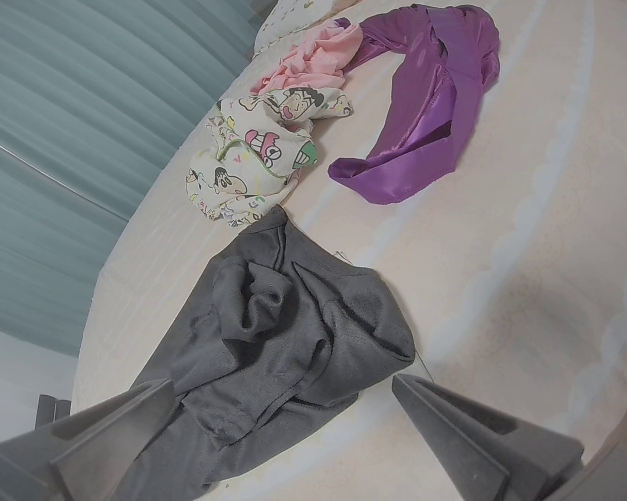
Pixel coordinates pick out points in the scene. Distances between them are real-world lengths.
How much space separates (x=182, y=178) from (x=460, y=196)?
0.709 metres

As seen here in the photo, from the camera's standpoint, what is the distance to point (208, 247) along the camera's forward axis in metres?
0.323

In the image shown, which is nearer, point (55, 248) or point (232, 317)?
point (232, 317)

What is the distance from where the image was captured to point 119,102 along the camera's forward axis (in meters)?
0.987

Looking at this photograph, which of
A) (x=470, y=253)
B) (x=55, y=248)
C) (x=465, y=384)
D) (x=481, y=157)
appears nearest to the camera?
(x=465, y=384)

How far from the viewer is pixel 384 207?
186mm

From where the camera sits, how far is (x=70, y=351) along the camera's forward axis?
148.7 centimetres

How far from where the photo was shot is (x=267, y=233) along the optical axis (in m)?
0.226

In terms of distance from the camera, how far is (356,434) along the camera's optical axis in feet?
0.378

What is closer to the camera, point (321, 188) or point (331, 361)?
point (331, 361)

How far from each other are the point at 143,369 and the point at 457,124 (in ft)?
1.467

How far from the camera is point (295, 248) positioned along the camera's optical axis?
21.4cm

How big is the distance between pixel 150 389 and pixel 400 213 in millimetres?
180

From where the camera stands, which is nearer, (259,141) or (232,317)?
(232,317)

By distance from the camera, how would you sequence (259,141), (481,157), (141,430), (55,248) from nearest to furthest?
(141,430) → (481,157) → (259,141) → (55,248)

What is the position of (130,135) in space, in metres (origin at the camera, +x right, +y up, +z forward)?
(-1.083, 0.727, 1.115)

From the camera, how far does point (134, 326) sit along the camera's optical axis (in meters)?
0.376

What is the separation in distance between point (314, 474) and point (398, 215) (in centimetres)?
18.3

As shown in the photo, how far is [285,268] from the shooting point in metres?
0.207

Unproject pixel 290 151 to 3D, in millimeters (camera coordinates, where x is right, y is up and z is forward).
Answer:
(-21, 98, 229)

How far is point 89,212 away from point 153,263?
4.533ft

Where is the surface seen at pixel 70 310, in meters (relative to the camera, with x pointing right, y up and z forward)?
(-2.045, -0.501, 1.359)

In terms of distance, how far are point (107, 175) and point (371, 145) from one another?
5.485 feet
